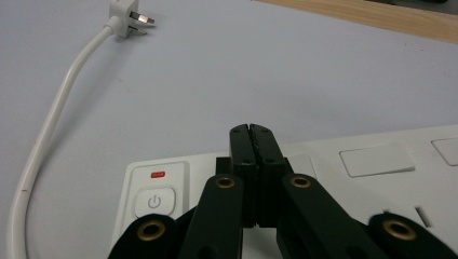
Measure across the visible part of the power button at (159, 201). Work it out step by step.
Actual size ≈ 1.8 cm
Edges: (135, 204), (174, 200)
Size in pixels = √((174 − 135)² + (204 − 200)²) = 39 px
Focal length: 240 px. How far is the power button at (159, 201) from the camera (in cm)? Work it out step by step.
Depth = focal length × actual size / size in pixels = 240 × 1.8 / 39 = 11.1 cm
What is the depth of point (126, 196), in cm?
10.9
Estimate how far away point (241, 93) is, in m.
0.18
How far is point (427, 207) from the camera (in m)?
0.09
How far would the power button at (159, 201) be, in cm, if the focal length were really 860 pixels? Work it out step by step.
Depth = focal length × actual size / size in pixels = 860 × 1.8 / 39 = 39.7 cm
